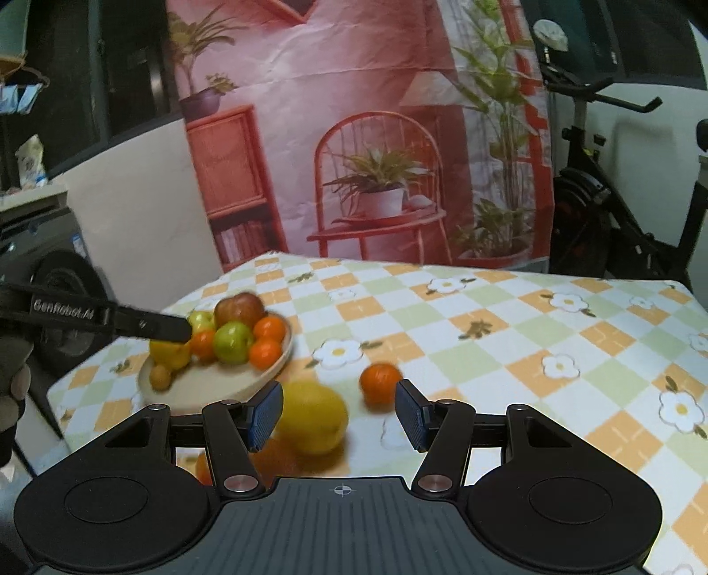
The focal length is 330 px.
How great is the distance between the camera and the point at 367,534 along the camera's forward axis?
4.3 cm

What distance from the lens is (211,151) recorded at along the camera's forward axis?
0.813 metres

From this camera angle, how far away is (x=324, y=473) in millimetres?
220

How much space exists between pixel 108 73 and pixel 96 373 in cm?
143.2

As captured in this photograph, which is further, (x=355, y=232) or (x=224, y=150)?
(x=355, y=232)

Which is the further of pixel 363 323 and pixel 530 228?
pixel 530 228

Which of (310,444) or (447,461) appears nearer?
(447,461)

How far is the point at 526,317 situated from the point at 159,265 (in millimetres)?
1304

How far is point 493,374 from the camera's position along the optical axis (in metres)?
0.277

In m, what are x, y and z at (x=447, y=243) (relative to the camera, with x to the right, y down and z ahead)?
(0.369, -0.224, 1.070)

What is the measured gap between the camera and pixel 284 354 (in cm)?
32.5

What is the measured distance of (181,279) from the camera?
49.23 inches

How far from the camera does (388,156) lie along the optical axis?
36.04 inches

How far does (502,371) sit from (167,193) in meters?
1.269

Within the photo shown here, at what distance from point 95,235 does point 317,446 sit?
1391 mm

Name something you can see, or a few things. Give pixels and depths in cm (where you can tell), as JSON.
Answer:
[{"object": "washing machine", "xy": [53, 274]}, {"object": "loose yellow fruit", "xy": [312, 418], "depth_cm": 21.6}, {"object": "table", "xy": [552, 335], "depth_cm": 30.2}]

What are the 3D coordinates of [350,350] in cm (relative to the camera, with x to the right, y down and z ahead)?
(1.2, 4.4, 35.9)

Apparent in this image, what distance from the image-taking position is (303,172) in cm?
89.6
